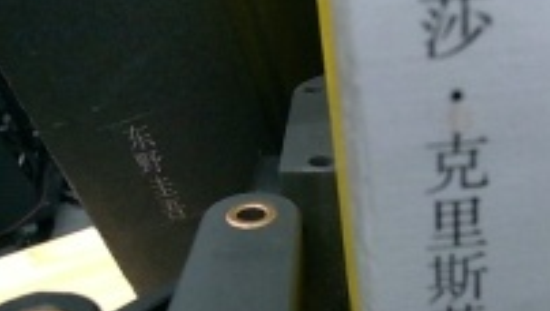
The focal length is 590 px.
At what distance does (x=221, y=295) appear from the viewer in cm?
6.3

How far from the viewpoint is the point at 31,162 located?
1.596m

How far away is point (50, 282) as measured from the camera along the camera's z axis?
36.1cm

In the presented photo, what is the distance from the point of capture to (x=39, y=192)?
5.047 ft

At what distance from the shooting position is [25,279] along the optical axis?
370 mm

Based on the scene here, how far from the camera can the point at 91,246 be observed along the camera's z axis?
380 mm

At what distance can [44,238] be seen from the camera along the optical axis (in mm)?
1549

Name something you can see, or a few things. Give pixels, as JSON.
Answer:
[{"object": "black book", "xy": [93, 88]}]
